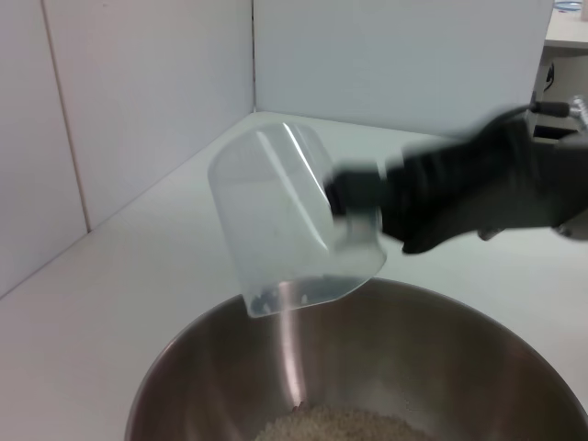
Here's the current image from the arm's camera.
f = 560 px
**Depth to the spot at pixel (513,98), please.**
29.1 in

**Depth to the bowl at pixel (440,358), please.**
13.7 in

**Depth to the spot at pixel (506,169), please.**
12.2 in

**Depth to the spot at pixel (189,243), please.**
22.0 in

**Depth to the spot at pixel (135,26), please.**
22.4 in

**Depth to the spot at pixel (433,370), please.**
13.9 in

